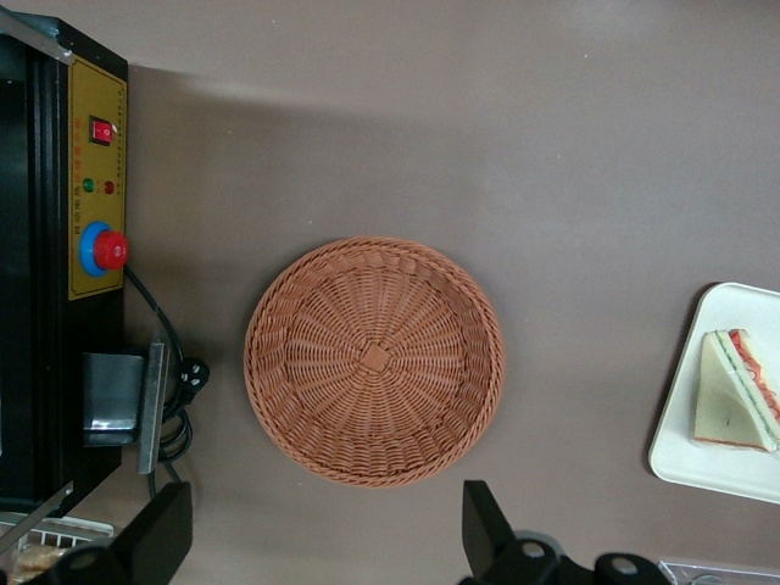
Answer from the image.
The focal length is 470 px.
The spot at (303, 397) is 0.6 inches above the tabletop.
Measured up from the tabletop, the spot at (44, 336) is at 5.1 inches.
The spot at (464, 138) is 0.0 inches above the tabletop.
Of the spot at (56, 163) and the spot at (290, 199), the spot at (56, 163) is higher.
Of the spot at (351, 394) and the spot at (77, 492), the spot at (77, 492) is higher.
